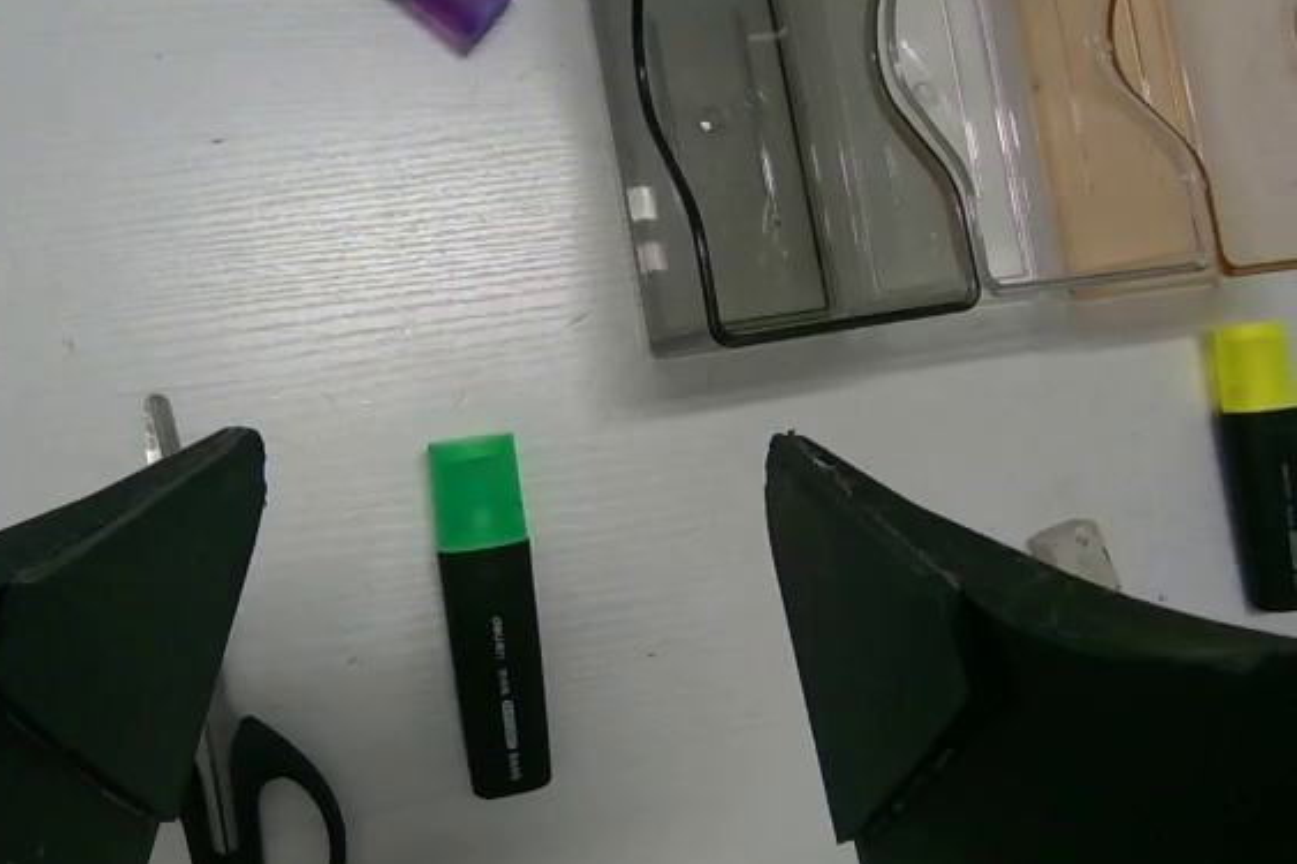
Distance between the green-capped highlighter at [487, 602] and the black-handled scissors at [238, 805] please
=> 9 cm.
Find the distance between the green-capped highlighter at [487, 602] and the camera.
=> 26 cm.
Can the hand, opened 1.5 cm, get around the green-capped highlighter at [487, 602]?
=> No.
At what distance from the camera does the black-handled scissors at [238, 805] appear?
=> 25 cm.
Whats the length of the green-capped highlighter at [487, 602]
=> 10 cm.
